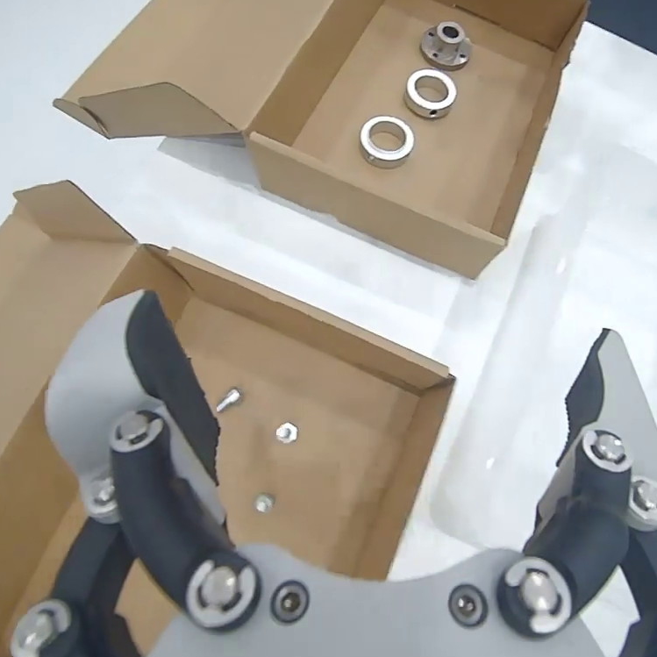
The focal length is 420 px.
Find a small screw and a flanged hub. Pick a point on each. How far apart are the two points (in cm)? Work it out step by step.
Small screw: at (227, 398), depth ≈ 31.3 cm
Flanged hub: at (449, 43), depth ≈ 42.4 cm
Difference in the image plane ≈ 38.9 cm
Depth difference = 42.4 - 31.3 = 11.1 cm
Total distance = √(difference in the image plane² + depth difference²) = √(38.9² + 11.1²) = 40.5 cm
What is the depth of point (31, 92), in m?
1.170
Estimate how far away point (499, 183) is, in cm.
40.6
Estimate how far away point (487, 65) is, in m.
0.449
